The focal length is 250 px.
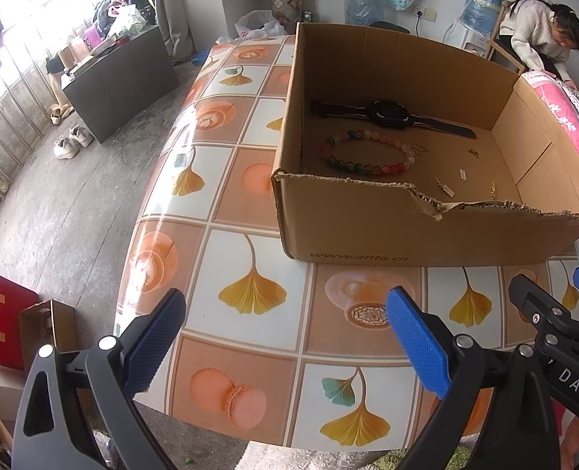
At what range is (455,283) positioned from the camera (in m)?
0.188

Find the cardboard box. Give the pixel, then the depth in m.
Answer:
(409, 239), 0.144 m

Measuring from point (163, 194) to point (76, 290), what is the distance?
0.811 metres

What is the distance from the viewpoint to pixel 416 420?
5.57 inches

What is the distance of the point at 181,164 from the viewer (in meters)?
0.254

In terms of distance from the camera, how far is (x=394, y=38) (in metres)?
0.193

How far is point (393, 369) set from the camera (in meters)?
0.163

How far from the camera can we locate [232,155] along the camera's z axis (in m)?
0.257

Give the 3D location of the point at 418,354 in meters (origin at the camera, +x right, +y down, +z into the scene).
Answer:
(0.043, 0.041, 0.070)

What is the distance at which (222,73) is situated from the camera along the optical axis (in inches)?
13.43

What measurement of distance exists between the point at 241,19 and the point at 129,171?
1113mm

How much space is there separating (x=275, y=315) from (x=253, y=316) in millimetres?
17

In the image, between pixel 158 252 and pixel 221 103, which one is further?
pixel 221 103

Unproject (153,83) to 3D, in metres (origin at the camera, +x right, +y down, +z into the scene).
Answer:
(-0.698, -0.765, 0.981)

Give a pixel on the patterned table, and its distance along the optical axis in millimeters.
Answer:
[252, 215], 225 millimeters

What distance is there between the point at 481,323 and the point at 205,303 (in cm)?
24.3

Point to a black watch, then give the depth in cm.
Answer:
(392, 118), 25.4 cm

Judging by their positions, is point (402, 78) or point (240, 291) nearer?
point (240, 291)

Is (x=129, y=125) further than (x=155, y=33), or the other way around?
(x=129, y=125)

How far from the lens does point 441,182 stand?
9.06 inches
